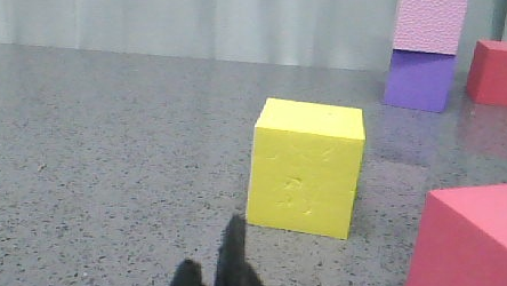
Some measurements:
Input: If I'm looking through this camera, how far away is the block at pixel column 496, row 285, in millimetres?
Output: 212 millimetres
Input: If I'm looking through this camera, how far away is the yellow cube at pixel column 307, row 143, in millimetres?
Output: 305 millimetres
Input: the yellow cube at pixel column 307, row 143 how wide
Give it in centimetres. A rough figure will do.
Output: 6 centimetres
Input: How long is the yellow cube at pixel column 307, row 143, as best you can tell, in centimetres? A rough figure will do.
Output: 8 centimetres
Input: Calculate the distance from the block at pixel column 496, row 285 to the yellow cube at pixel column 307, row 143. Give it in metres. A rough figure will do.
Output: 0.12 metres
